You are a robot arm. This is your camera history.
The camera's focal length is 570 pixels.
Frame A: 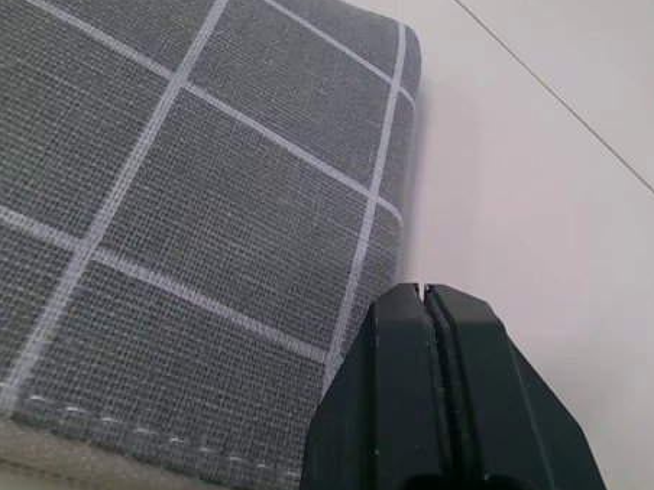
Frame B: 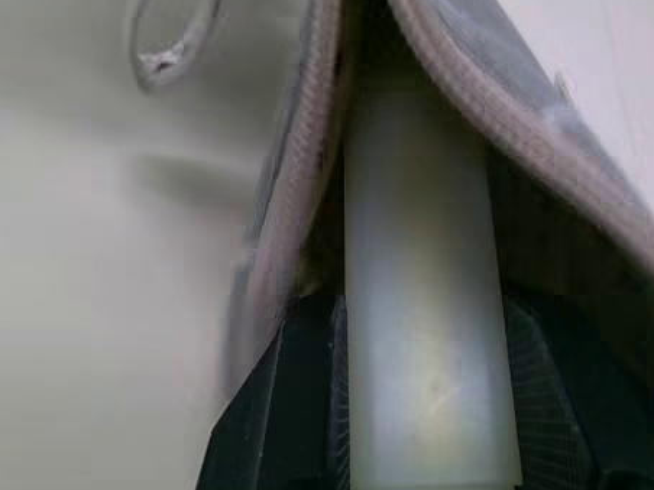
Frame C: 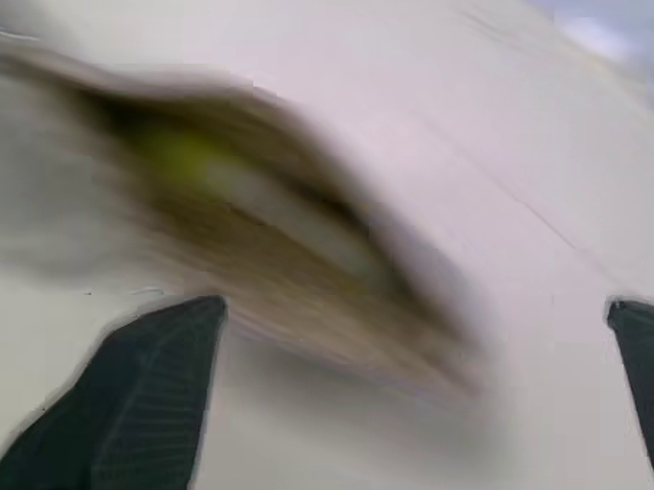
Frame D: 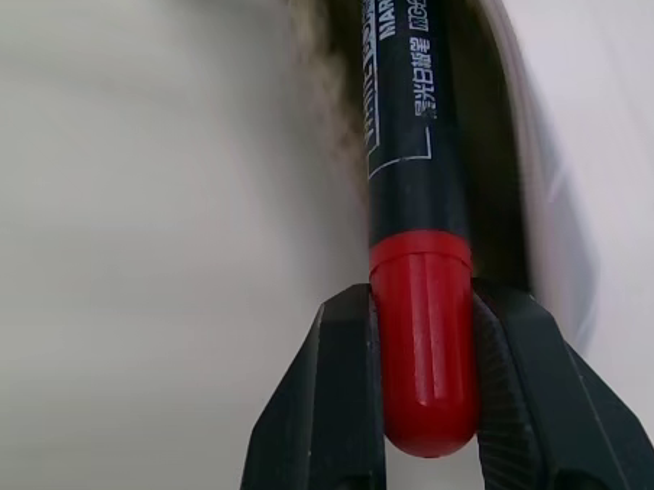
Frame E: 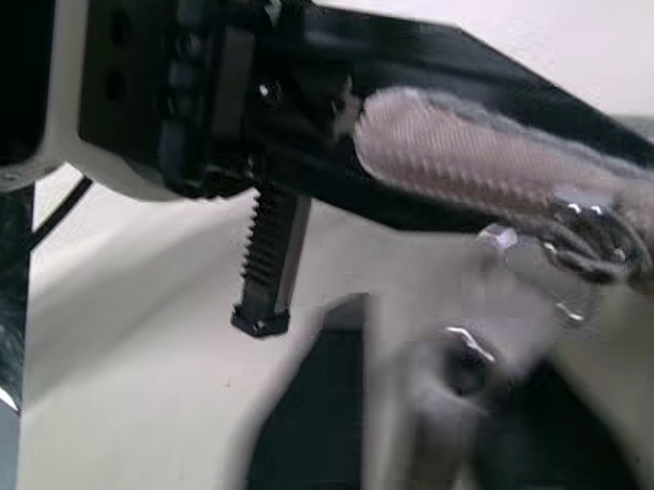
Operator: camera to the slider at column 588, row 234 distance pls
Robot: 0.062 meters or so.
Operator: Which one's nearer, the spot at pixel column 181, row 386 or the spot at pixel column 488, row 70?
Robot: Looks like the spot at pixel column 488, row 70.
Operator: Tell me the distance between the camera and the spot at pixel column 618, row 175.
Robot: About 0.062 meters from the camera.
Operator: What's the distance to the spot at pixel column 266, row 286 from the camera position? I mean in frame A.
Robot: Approximately 0.097 meters.
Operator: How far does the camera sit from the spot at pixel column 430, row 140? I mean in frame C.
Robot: 0.372 meters from the camera.
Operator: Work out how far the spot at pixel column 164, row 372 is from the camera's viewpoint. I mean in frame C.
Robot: 0.074 meters or so.
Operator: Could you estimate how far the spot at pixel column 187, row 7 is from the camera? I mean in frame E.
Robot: The spot at pixel column 187, row 7 sits about 0.094 meters away.
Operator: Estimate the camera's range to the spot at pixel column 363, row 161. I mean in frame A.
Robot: It's 0.126 meters away.
